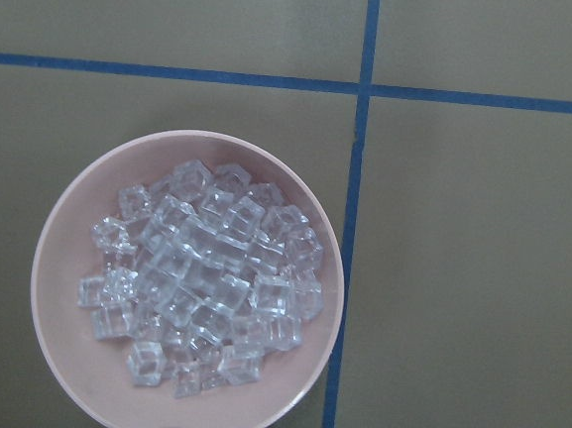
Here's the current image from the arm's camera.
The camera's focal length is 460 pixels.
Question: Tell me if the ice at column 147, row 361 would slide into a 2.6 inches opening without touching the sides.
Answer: yes

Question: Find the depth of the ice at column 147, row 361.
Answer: roughly 33.5 centimetres

